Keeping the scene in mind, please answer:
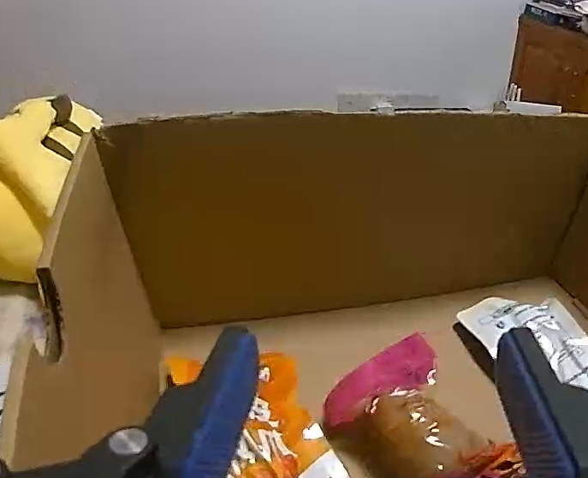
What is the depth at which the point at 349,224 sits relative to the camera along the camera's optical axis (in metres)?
0.286

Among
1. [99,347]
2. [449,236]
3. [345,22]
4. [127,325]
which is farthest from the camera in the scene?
[345,22]

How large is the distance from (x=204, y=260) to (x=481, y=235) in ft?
0.550

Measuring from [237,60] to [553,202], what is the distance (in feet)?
5.474

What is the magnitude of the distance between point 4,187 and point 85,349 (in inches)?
23.87

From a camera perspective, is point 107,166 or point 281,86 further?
point 281,86

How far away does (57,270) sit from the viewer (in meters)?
0.151

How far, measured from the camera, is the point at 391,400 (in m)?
0.224

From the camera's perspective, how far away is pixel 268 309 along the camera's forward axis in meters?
0.305

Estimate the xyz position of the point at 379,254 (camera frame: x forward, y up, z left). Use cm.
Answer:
(30.2, -0.9, -4.9)

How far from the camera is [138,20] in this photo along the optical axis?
5.403ft

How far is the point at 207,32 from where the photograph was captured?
1733 millimetres

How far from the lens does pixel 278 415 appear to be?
0.239 meters

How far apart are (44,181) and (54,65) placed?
3.967 feet

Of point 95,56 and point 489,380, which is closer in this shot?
point 489,380

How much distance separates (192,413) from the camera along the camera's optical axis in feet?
0.296

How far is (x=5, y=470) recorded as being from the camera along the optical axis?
72mm

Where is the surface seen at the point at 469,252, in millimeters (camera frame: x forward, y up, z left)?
(316, -9, -109)

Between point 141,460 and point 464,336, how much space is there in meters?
0.257

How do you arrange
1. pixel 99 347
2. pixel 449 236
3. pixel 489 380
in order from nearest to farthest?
1. pixel 99 347
2. pixel 489 380
3. pixel 449 236

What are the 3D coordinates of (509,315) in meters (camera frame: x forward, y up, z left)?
(0.285, -0.046, -0.124)

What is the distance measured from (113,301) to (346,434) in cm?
11.9

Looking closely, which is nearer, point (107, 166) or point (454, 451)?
point (454, 451)
